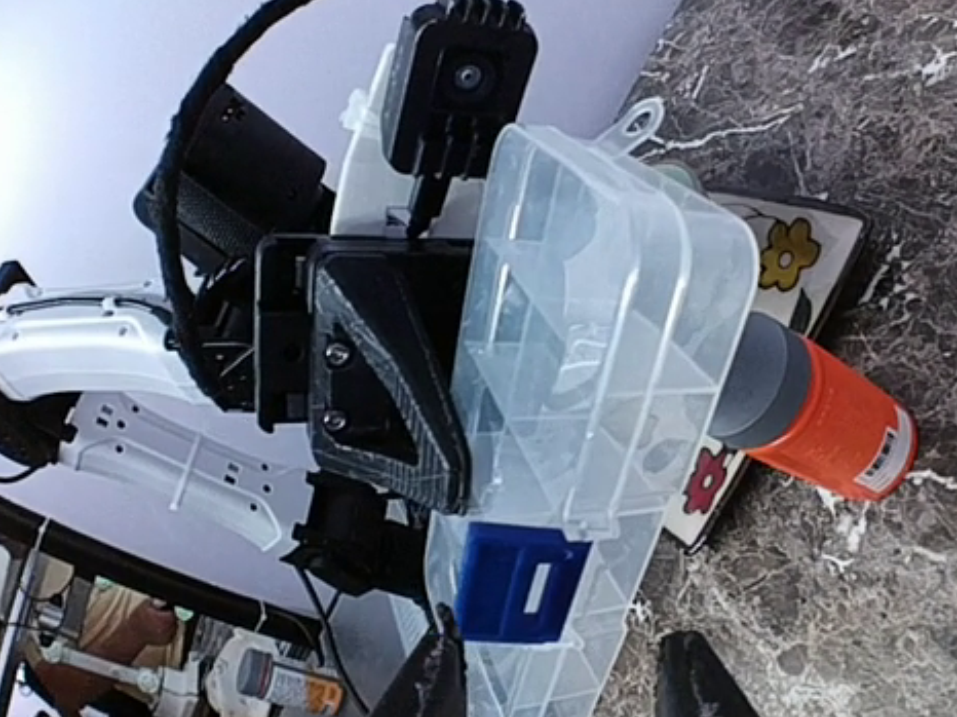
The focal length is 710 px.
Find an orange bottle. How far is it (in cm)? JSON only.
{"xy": [797, 407], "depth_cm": 24.4}
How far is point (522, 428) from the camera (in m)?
0.128
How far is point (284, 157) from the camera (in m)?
0.257
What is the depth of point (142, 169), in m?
0.603
